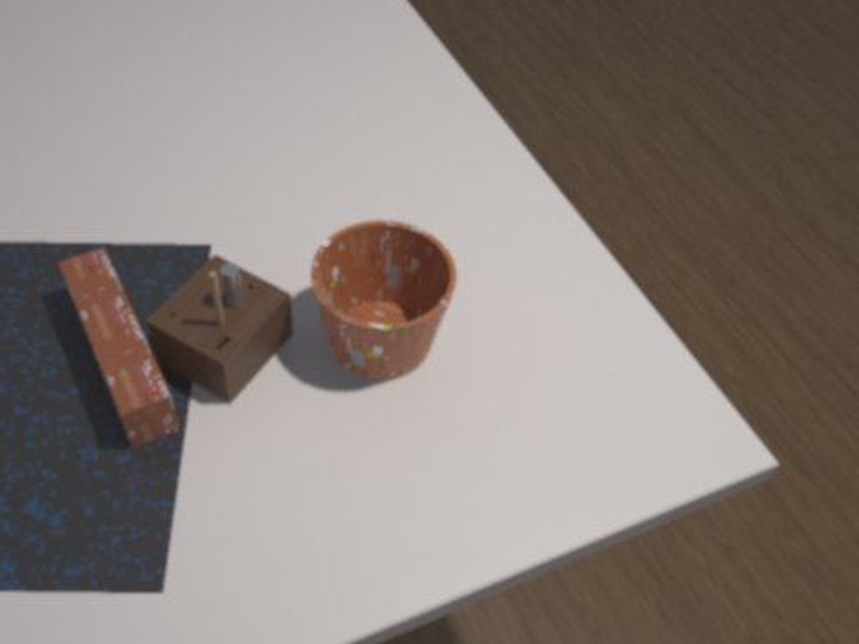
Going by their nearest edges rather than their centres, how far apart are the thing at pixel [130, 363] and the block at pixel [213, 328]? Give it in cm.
0.6

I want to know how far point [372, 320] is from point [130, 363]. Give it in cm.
21.6

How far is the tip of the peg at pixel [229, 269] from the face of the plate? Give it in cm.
4.0

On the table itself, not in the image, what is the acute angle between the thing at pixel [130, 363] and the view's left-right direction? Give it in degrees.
61

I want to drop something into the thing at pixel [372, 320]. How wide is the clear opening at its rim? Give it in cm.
10.7

